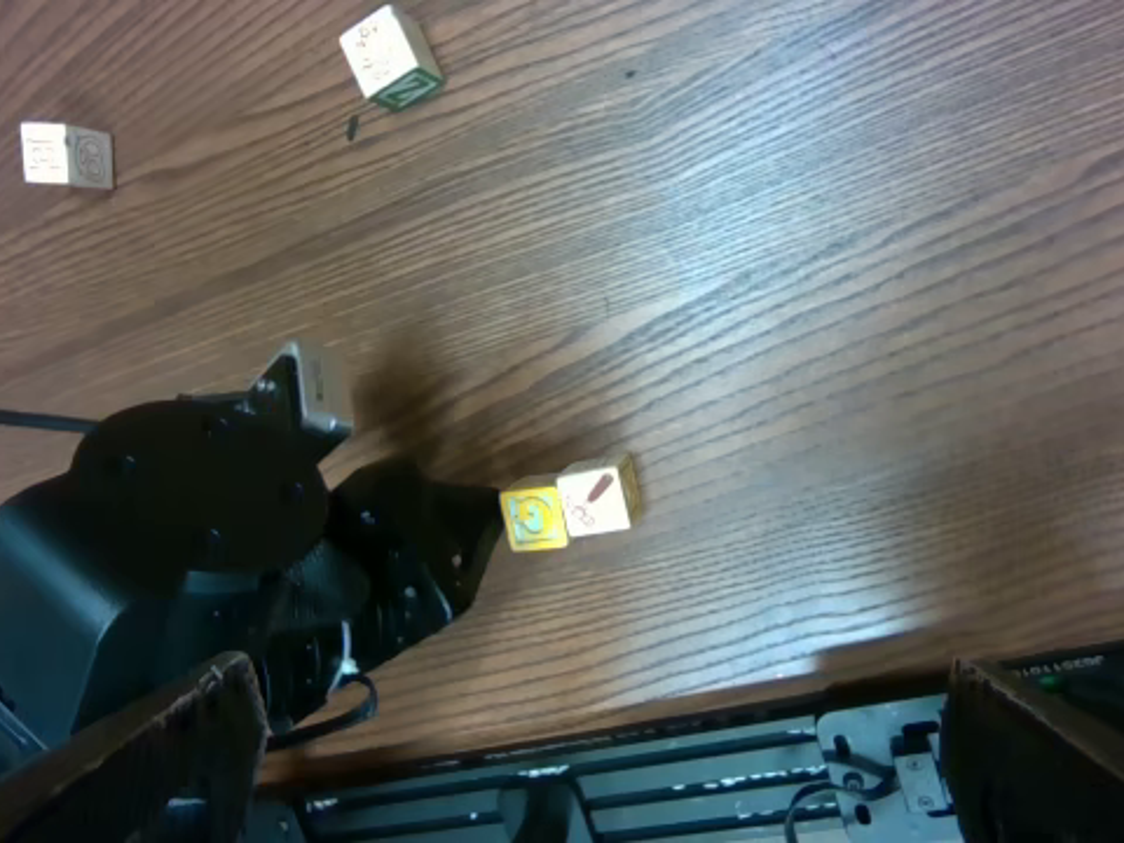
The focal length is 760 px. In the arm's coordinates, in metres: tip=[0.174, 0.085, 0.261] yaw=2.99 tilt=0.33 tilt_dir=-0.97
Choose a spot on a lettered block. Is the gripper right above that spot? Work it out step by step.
Lettered block: pixel (528, 502)
Going straight down, the gripper lands at: (733, 387)
Offset right in the picture ≈ -0.092 m
Offset up in the picture ≈ -0.055 m
Picture right, in the arm's axes = (cos(yaw), sin(yaw)) = (cos(2.99), sin(2.99)) = (-0.989, 0.151)
Picture up, in the arm's axes = (-sin(yaw), cos(yaw)) = (-0.151, -0.989)
Move = offset right × picture right + offset up × picture up = -0.092 × (-0.989, 0.151) + (-0.055) × (-0.151, -0.989) = (0.099, 0.041) m
New position = tip + move = (0.174, 0.085) + (0.099, 0.041) = (0.273, 0.126) m
Length of the move = √(0.099² + 0.041²) = 0.107 m
Lined up (within 0.02 m)? 0.107 ≥ 0.02, so no
